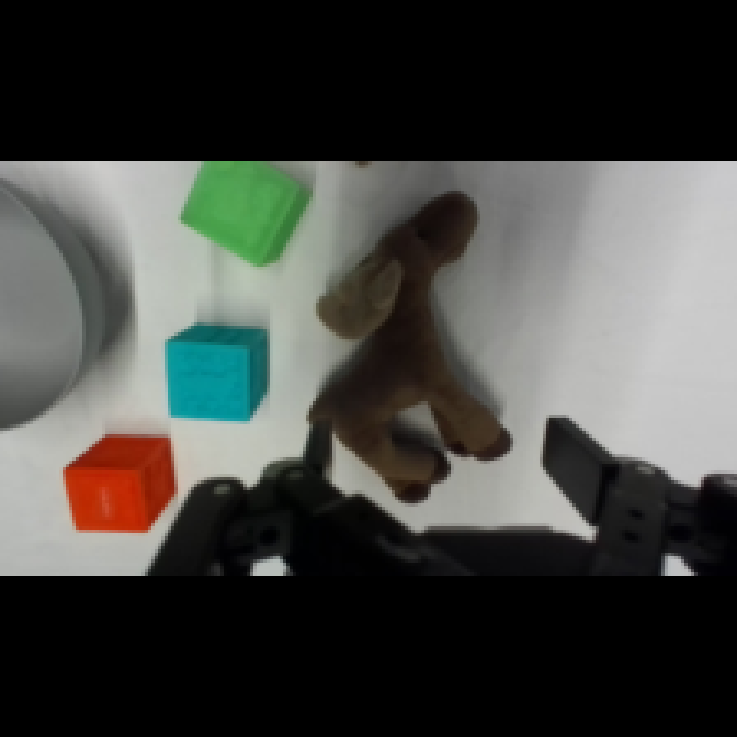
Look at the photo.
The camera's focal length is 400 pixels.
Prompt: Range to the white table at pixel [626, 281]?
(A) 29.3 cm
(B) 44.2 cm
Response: A

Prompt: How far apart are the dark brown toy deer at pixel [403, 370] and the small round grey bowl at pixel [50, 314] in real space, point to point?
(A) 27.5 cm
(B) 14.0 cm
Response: A

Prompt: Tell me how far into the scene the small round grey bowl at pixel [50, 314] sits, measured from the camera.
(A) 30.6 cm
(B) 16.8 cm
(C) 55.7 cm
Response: A

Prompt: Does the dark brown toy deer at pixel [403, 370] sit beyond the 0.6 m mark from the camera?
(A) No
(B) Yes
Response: A

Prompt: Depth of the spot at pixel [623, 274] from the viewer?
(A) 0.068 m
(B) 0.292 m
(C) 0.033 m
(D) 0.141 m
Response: B

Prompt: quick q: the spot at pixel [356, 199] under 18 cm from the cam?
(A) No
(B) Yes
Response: A

